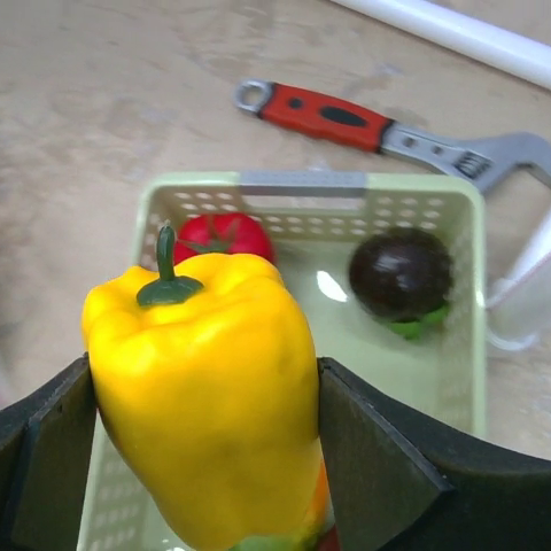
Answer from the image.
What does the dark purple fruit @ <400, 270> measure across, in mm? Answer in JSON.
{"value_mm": 60}
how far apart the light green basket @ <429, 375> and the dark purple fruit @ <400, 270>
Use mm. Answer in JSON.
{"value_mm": 84}
